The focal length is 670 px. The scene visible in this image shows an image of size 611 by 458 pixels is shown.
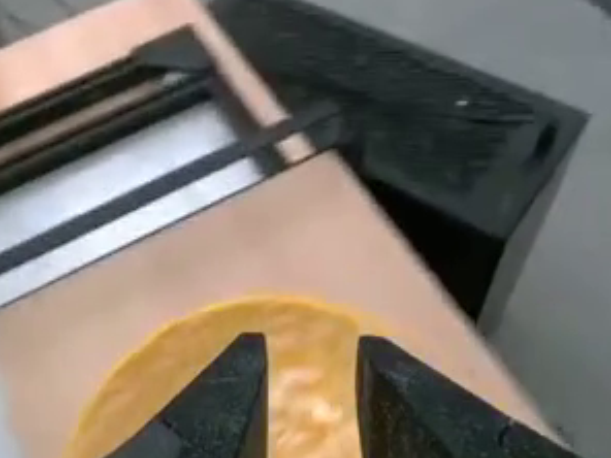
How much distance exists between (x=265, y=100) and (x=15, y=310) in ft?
1.067

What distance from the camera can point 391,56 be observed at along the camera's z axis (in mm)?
999

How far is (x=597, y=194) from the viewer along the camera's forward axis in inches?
61.14

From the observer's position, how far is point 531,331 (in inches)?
54.27

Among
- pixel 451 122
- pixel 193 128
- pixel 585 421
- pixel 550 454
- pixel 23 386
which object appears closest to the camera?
pixel 550 454

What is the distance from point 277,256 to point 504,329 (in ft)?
3.797

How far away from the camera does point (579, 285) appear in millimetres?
1429

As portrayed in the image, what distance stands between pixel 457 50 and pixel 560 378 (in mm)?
923

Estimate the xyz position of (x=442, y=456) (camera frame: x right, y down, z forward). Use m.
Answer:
(0.014, 0.024, 0.070)

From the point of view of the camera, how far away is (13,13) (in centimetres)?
201.3

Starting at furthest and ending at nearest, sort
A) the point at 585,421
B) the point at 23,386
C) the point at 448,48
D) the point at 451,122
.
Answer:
the point at 448,48 → the point at 585,421 → the point at 451,122 → the point at 23,386

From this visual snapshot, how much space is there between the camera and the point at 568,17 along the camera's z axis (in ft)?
6.197

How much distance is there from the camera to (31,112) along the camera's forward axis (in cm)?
56.3

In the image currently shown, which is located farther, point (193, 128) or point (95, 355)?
point (193, 128)

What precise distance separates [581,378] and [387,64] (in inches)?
29.38

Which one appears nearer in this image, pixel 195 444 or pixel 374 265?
pixel 195 444

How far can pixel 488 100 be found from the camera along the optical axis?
0.942m

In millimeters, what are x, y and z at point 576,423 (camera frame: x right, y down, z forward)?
(502, 364, 1271)

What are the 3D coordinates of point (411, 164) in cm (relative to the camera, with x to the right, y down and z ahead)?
(13.6, -8.4, 88.8)

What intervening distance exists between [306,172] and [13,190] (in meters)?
0.302

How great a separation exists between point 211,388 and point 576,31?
1.988 metres

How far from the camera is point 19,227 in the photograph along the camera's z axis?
509 millimetres

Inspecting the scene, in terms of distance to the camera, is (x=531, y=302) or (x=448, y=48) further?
(x=448, y=48)
